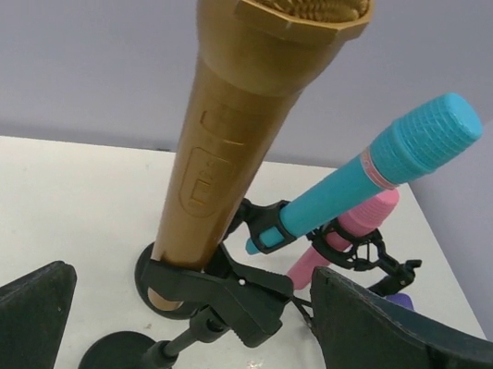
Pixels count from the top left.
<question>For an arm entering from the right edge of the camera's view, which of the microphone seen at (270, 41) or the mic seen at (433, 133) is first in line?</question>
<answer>the mic</answer>
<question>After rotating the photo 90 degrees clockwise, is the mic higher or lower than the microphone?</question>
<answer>lower</answer>
